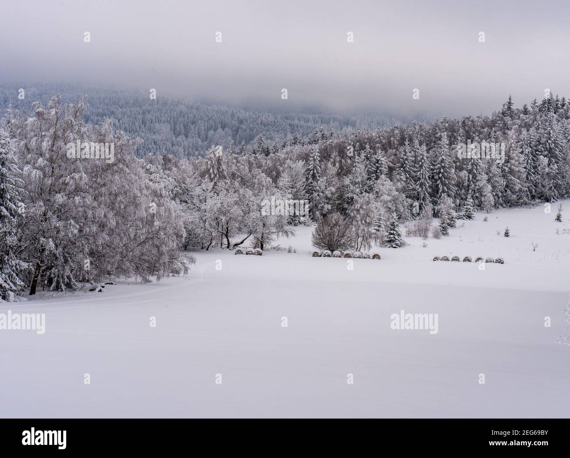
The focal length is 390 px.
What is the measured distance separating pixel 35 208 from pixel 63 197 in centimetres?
100

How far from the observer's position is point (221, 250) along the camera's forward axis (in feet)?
135

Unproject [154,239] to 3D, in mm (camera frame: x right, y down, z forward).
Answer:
(-6393, 496, 19203)

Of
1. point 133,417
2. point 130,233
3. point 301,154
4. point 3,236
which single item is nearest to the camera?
point 133,417

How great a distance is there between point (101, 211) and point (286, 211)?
29.1 meters

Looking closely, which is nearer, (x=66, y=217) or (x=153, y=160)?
(x=66, y=217)

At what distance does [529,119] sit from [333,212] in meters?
47.1

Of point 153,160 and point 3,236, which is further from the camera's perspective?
point 153,160

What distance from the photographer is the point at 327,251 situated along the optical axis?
36312mm

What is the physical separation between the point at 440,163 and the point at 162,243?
50006mm

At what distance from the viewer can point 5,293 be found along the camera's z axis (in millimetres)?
13547

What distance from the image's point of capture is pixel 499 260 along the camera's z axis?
30781mm

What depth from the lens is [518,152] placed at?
201 ft

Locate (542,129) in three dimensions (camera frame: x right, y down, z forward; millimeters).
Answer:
(43828, -17009, 66438)

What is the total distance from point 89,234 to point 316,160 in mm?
46861

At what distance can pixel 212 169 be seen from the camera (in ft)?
165

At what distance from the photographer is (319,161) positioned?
2677 inches

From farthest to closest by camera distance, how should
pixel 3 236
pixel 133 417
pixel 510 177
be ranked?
pixel 510 177, pixel 3 236, pixel 133 417

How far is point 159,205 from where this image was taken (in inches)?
816

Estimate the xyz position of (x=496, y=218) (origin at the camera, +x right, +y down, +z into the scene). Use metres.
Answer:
(28.62, -1.36, 52.72)

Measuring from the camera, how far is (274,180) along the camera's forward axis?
217 feet

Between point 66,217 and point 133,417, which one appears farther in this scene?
point 66,217
